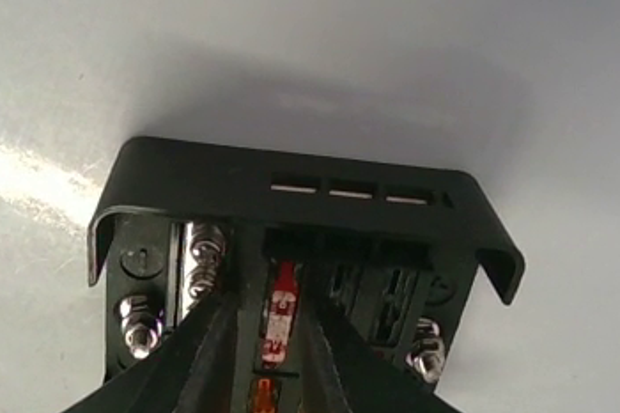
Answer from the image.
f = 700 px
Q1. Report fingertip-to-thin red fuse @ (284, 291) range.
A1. Approx. 0.8 cm

